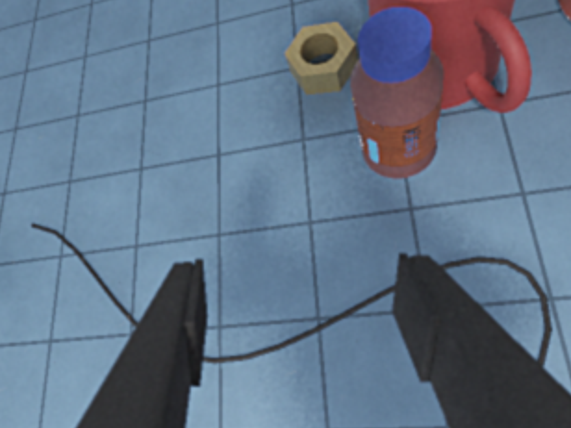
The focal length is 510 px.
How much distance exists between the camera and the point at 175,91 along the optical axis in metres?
0.365

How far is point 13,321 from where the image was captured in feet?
1.053

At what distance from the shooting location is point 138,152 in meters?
0.351

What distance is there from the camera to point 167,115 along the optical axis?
0.358 m

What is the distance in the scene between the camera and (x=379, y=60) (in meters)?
0.220

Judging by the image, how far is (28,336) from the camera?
0.314 meters

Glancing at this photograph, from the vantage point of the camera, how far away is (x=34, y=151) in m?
0.374

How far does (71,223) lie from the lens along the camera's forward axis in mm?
341
